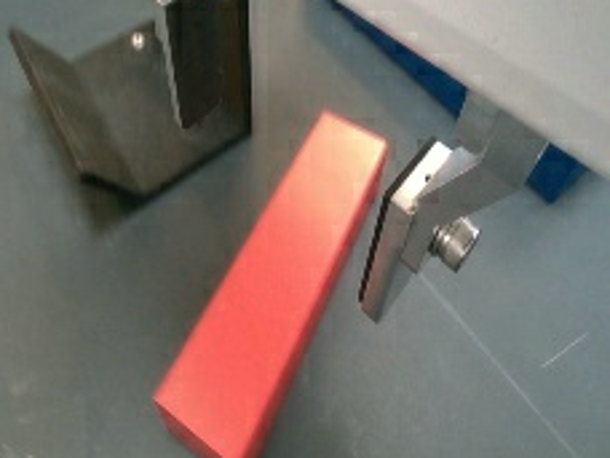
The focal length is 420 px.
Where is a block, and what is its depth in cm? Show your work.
Location: (223, 395)
Edge pixels: (227, 276), (316, 315)
Span in pixels = √((316 - 227)² + (315 - 276)²) = 97 px
Physical span ≈ 4.1 cm
Depth = focal length · physical span / span in pixels = 420 · 4.1 / 97 = 17.8 cm
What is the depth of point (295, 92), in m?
0.285
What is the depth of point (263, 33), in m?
0.317
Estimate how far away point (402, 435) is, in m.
0.182
